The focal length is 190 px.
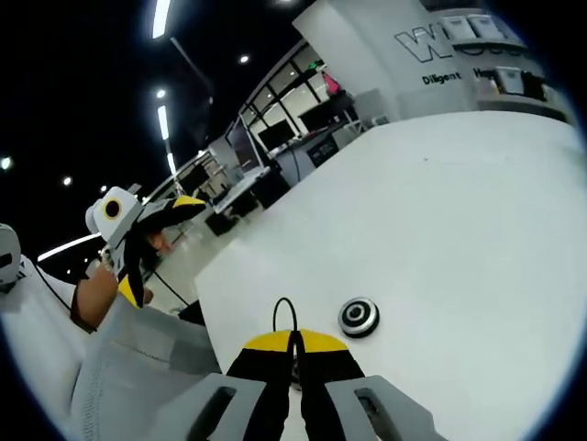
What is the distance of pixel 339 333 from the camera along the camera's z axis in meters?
0.189

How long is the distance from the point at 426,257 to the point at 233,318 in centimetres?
31.1

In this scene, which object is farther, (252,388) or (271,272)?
(271,272)

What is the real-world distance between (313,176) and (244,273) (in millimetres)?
462

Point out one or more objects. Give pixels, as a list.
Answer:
- ring [359, 317]

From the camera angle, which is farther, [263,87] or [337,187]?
[263,87]

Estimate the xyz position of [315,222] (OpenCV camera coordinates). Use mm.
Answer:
(43, -25, 414)

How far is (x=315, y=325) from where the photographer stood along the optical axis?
0.703 feet

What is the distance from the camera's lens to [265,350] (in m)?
0.074

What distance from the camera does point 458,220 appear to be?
0.200 meters

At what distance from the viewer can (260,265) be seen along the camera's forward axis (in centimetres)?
39.5

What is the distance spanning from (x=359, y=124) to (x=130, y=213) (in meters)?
2.569

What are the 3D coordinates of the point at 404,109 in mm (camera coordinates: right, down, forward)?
(647, -737, 838)

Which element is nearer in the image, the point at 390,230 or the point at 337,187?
the point at 390,230

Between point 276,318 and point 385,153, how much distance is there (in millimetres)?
548

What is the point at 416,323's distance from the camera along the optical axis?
0.481ft

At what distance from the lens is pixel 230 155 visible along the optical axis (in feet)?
16.347

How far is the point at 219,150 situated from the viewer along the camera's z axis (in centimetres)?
481.3
